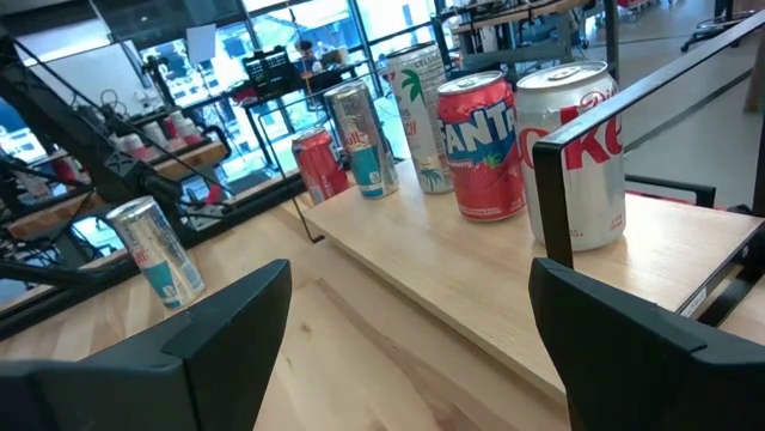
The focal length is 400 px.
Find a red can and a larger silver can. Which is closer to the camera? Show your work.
Red can: at (325, 178), depth ≈ 58.6 cm
Larger silver can: at (136, 219), depth ≈ 44.0 cm
Comparison: 44.0 < 58.6
Closer: larger silver can
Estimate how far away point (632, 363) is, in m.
0.08
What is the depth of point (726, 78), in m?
2.79
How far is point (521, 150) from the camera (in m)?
0.28
